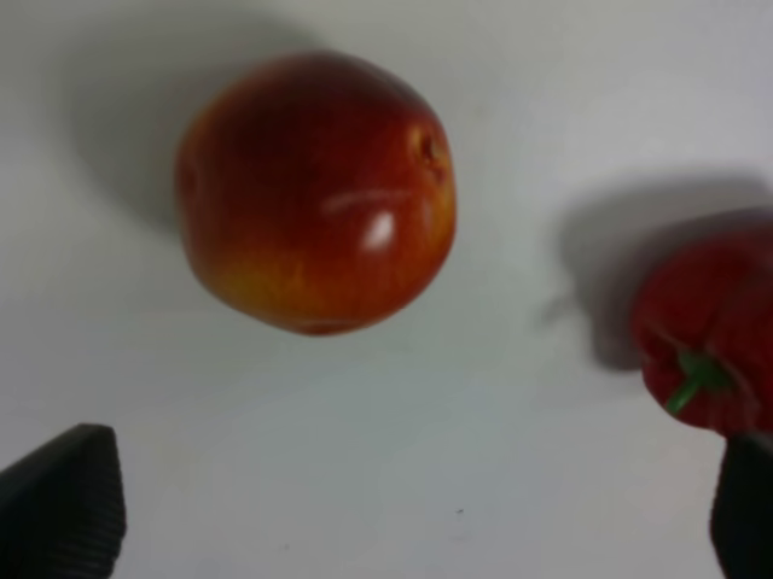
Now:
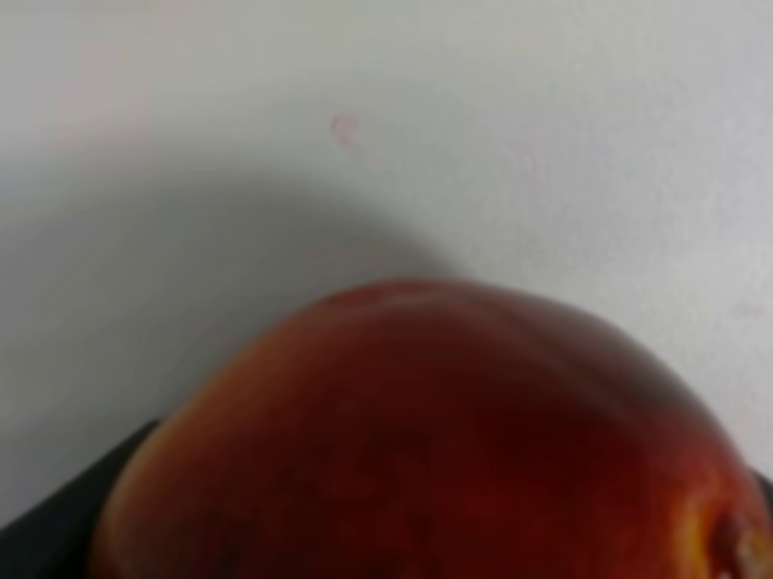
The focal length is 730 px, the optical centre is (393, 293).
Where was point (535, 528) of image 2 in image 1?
on the gripper
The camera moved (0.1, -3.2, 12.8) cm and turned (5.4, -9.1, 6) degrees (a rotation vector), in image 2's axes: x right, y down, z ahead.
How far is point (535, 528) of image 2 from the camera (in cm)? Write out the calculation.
In image 1: it moves with the camera, so can't triangulate
Estimated depth ≈ 7.2 cm
